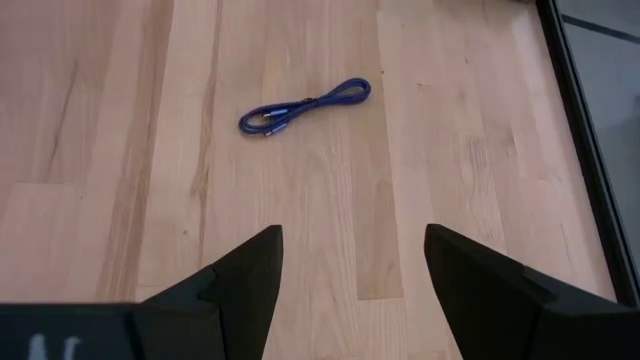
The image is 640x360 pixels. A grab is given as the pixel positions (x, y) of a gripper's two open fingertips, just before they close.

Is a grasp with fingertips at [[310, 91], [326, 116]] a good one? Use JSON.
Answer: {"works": true}

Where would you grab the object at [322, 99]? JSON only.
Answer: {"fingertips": [[302, 93], [316, 120]]}

